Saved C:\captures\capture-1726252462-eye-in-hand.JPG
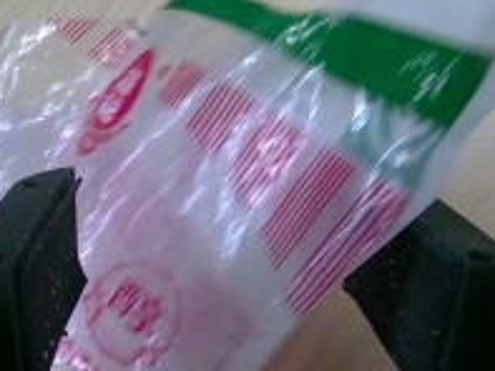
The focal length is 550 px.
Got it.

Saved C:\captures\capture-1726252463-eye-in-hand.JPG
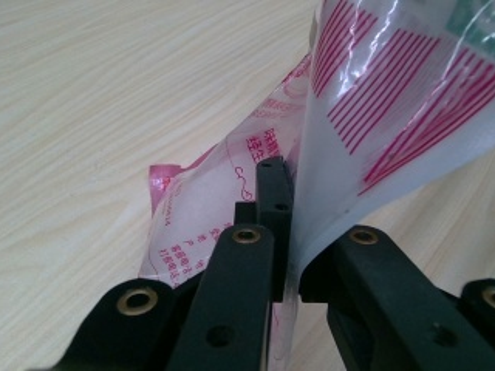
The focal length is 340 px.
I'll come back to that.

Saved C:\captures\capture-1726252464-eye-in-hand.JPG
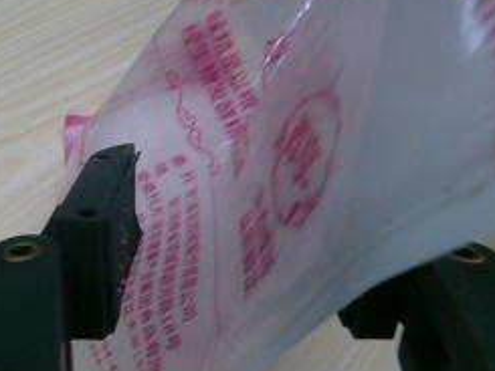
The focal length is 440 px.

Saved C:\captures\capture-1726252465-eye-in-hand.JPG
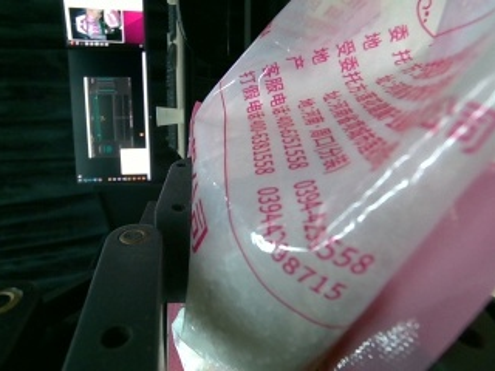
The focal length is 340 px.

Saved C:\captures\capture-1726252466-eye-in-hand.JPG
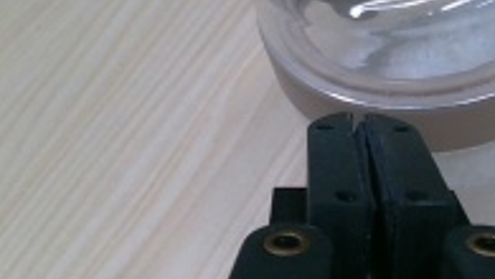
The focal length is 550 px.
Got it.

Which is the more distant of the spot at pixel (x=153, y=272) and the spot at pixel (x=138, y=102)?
The spot at pixel (x=138, y=102) is farther.
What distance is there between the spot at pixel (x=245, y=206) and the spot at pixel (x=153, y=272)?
I'd say 1.7 inches.
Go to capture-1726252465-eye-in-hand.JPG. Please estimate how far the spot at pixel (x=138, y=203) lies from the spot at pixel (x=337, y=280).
It comes to 85.6 inches.
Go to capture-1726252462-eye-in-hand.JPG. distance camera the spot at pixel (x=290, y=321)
3.5 inches from the camera.
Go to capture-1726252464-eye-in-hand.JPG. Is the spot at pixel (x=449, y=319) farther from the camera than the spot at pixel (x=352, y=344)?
No.
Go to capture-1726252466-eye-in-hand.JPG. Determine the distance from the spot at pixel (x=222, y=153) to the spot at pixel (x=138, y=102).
About 2.2 inches, straight-line.
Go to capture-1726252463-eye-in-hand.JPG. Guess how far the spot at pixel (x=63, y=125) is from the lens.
Around 9.9 inches.
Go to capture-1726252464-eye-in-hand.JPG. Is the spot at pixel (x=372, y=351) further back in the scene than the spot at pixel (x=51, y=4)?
No.
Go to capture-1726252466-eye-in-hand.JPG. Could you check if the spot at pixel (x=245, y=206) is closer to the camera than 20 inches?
Yes.
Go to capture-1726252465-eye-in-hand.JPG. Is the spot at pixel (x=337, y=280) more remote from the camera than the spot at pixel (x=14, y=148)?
No.
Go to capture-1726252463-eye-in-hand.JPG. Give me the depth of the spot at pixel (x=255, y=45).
The camera is 12.3 inches from the spot at pixel (x=255, y=45).
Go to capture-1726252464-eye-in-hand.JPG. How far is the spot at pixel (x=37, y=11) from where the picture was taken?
The depth is 10.1 inches.
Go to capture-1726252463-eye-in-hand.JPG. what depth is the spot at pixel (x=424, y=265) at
Somewhere near 7.5 inches.
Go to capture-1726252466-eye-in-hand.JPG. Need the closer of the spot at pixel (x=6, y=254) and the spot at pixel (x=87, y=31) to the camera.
The spot at pixel (x=6, y=254), it seems.
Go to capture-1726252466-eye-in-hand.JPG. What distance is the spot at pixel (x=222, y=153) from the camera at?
Roughly 9.2 inches from the viewpoint.
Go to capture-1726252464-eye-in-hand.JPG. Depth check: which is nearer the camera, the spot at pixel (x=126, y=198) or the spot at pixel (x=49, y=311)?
It's the spot at pixel (x=49, y=311).
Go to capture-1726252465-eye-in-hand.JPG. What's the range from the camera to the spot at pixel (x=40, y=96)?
I'd estimate 83.2 inches.
